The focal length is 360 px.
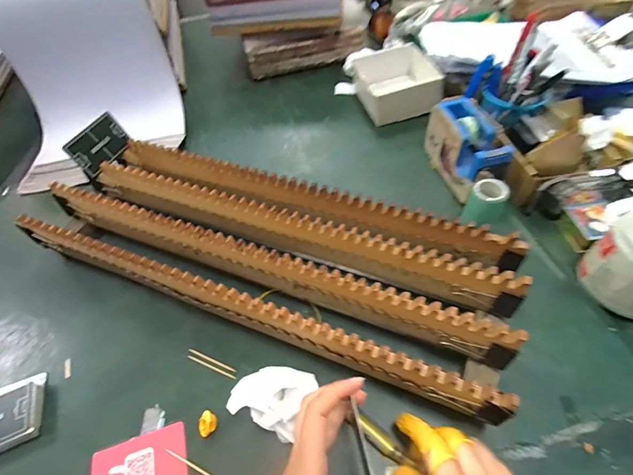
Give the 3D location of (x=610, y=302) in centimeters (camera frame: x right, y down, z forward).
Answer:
(32.8, 7.2, 39.9)

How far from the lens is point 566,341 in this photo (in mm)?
376

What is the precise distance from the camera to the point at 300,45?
72.6 centimetres

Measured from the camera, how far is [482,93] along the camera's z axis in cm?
54.7

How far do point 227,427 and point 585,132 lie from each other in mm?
582

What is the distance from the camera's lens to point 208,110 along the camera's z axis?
0.691 meters

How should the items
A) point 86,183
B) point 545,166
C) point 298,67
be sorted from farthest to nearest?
point 298,67 > point 86,183 > point 545,166

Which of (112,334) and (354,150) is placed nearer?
(112,334)

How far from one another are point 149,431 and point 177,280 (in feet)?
0.476

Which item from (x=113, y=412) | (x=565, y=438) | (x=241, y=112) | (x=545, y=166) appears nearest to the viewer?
(x=565, y=438)

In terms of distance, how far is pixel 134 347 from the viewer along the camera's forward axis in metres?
0.401

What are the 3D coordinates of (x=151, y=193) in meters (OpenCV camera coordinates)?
(-0.223, -0.059, 0.485)

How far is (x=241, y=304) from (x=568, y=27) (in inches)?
31.42

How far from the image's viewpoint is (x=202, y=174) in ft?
1.621

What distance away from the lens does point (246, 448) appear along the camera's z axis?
33.2cm

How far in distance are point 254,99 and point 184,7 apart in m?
2.121

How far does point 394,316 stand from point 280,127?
0.413 m

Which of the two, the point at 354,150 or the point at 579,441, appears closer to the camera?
the point at 579,441

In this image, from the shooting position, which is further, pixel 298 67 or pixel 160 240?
pixel 298 67

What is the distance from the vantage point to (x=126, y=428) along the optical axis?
1.152ft

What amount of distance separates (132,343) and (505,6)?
986mm

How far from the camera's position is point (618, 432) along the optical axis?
1.063 feet

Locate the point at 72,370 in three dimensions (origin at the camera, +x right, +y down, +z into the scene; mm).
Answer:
(-266, 145, 390)
